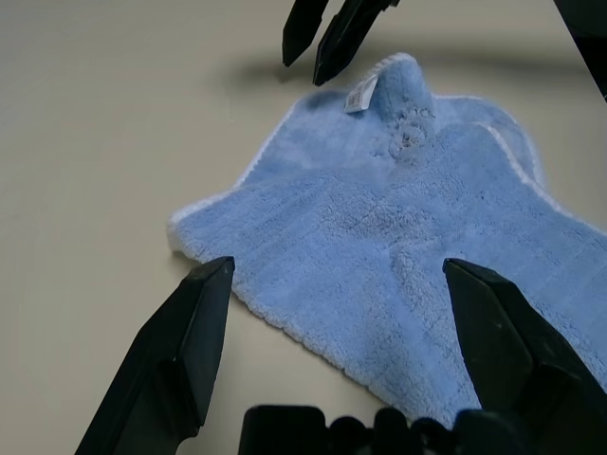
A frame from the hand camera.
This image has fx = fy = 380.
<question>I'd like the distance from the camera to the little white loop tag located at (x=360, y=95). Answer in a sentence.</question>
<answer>Seen from the camera, the little white loop tag located at (x=360, y=95) lies at a depth of 9.0 in.</answer>
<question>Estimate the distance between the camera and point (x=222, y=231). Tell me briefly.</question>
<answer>Measured from the camera, point (x=222, y=231) is 7.2 in away.</answer>
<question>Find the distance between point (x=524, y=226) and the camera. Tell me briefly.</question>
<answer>The distance from the camera to point (x=524, y=226) is 7.3 in.</answer>
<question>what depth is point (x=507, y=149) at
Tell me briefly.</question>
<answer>The depth at point (x=507, y=149) is 8.2 in.</answer>
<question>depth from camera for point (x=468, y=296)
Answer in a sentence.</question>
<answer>The estimated depth of point (x=468, y=296) from the camera is 4.0 in.</answer>
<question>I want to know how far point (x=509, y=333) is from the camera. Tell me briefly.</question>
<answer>The camera is separated from point (x=509, y=333) by 3.1 in.</answer>
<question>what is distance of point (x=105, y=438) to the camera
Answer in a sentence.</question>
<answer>From the look of it, point (x=105, y=438) is 2.4 in from the camera.</answer>
